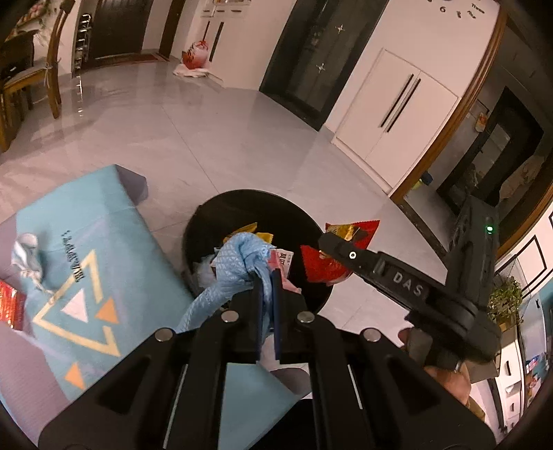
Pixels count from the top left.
[request] Does the surface at x=343, y=82 fall at a range of less than 300 cm from the camera? Write 1 for yes and 0 for no.
[reply] 1
[request] Which of the two, the crumpled blue cloth at pixel x=242, y=256 or the grey tiled floor at pixel x=180, y=138, is further from the camera? Reply in plain English.
[reply] Out of the crumpled blue cloth at pixel x=242, y=256 and the grey tiled floor at pixel x=180, y=138, the one further from the camera is the grey tiled floor.
[request] Compare the depth of the round black bin at pixel x=221, y=215 and the surface at x=168, y=144. Which is farther? Reply in plain English.
[reply] Of the round black bin at pixel x=221, y=215 and the surface at x=168, y=144, the one sitting further away is the surface at x=168, y=144.
[request] What's the distance to the surface at x=199, y=115 from the camera position in centimetres? Reply in plain English.
[reply] Looking through the camera, the surface at x=199, y=115 is about 125.3 cm away.
[request] Could you work out the distance between the grey tiled floor at pixel x=180, y=138 and the crumpled blue cloth at pixel x=242, y=256 in centimetres? Reply in plain English.
[reply] The distance separating the grey tiled floor at pixel x=180, y=138 and the crumpled blue cloth at pixel x=242, y=256 is roughly 109.8 cm.
[request] I'd like the distance from the camera to the surface at x=103, y=209. (in centimetres) Reply in plain English.
[reply] From the lens, the surface at x=103, y=209 is about 26.6 cm away.
[request] Which is nearer to us in this shot, the surface at x=338, y=170 or the surface at x=259, y=379? Reply in plain English.
[reply] Between the surface at x=259, y=379 and the surface at x=338, y=170, the nearer to the camera turns out to be the surface at x=259, y=379.
[request] Taking depth into account, what's the distance between the surface at x=118, y=289 and the round black bin at pixel x=221, y=215 in centimetres? Reply in plain English.
[reply] Measured point to point, the surface at x=118, y=289 and the round black bin at pixel x=221, y=215 are 20.0 cm apart.
